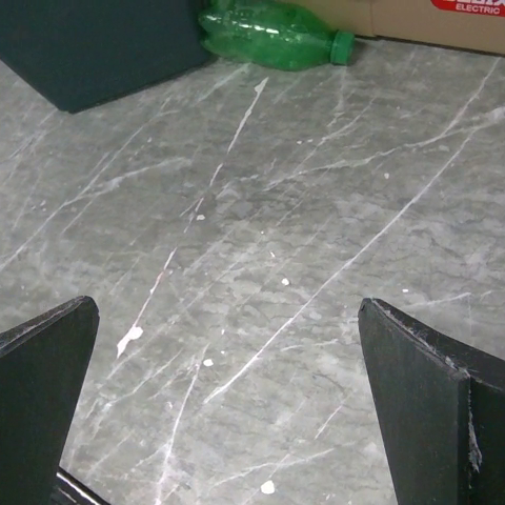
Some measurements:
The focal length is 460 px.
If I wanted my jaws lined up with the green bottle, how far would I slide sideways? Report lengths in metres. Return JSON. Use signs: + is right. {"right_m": 0.031}
